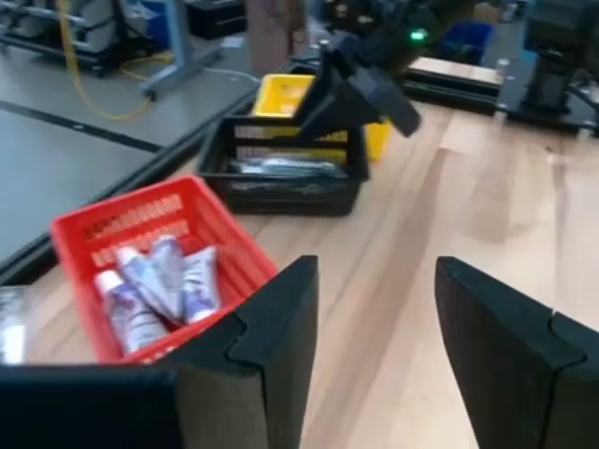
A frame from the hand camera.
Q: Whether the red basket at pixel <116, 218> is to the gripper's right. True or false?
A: False.
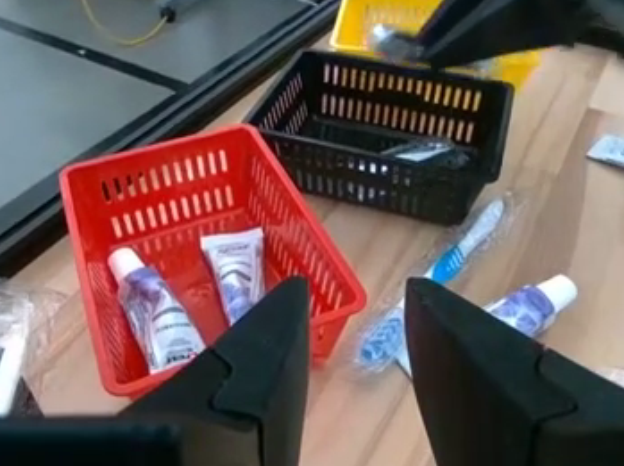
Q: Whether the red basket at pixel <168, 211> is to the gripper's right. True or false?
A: False.
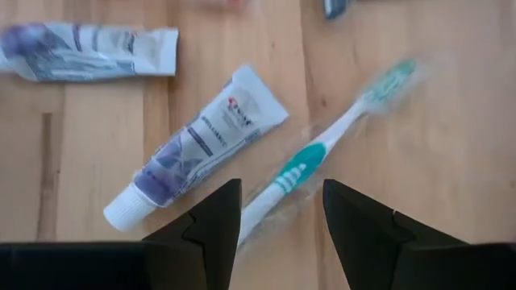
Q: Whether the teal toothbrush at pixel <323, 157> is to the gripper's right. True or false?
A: True.
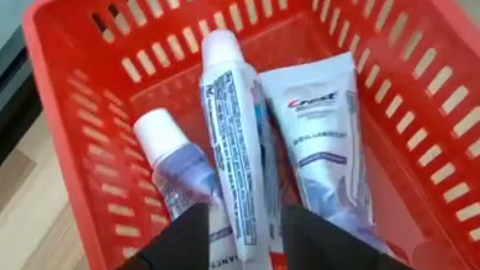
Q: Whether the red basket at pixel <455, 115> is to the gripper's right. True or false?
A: True.
